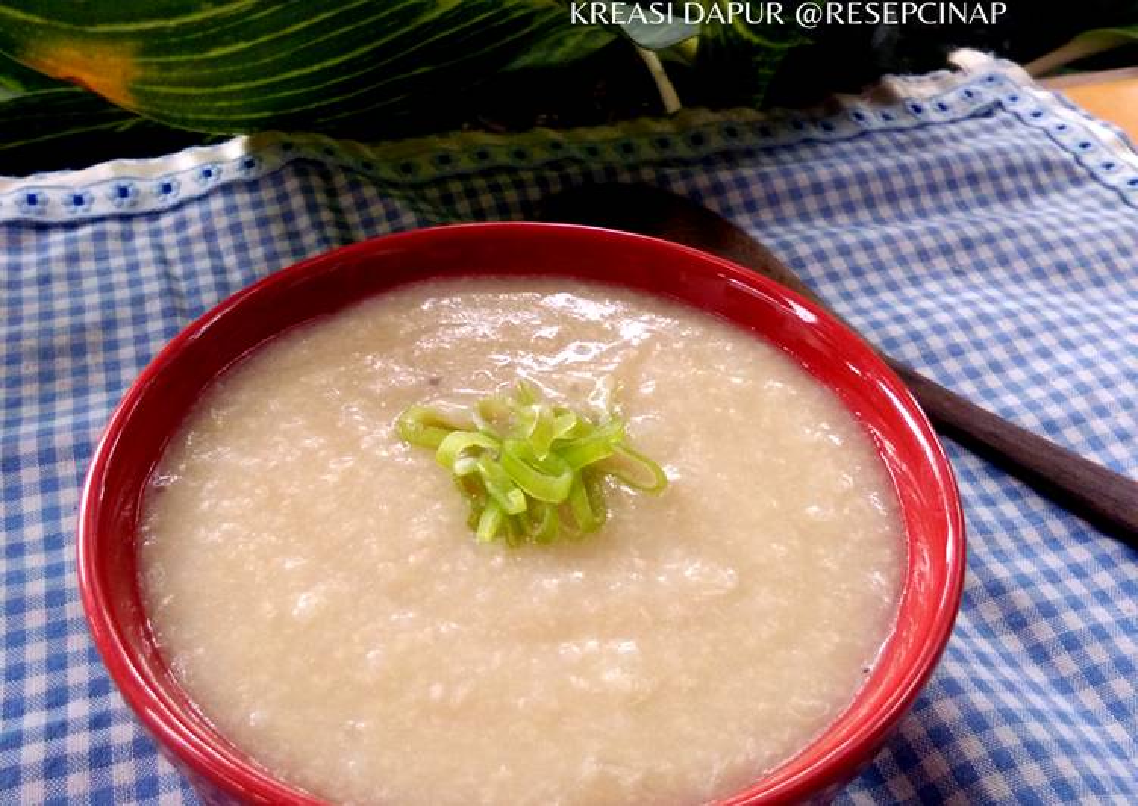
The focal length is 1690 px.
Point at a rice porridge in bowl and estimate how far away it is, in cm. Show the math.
Position in the image: (520, 629)
Opposite edges: (138, 550), (902, 556)
Size in pixels = sqrt((902 - 138)^2 + (556 - 550)^2) = 764 px
Physical size ≈ 11.7 cm
Depth = focal length * physical size / size in pixels = 1690 * 11.7 / 764 = 25.9 cm
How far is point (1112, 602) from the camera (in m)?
0.307
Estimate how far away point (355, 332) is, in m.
0.302
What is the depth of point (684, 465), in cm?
27.6
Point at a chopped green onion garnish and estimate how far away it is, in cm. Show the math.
Position in the image: (529, 462)
Opposite edges: (399, 432), (662, 490)
Size in pixels = sqrt((662 - 399)^2 + (490 - 432)^2) = 269 px
Physical size ≈ 4.3 cm
Depth = focal length * physical size / size in pixels = 1690 * 4.3 / 269 = 27.0 cm
